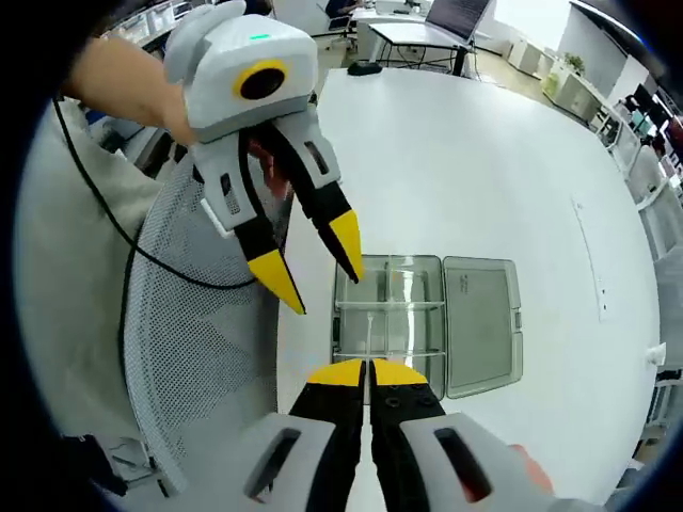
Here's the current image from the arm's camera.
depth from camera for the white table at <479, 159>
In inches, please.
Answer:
13.7 inches.
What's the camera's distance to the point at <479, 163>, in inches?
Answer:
13.6 inches.
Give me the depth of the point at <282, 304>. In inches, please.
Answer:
10.9 inches.
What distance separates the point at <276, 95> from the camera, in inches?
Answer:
3.6 inches.
